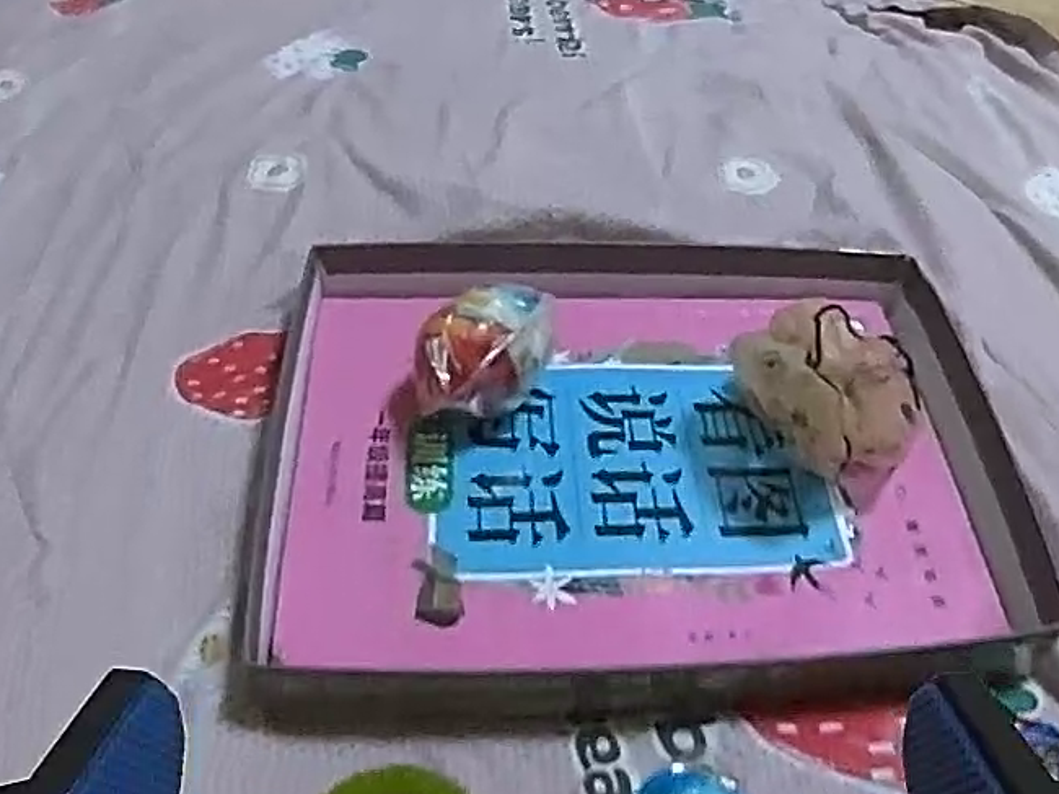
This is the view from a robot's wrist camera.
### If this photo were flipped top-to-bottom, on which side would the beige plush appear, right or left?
right

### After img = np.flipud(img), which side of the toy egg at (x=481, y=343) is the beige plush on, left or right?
right

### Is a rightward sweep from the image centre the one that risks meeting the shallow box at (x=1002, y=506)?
yes

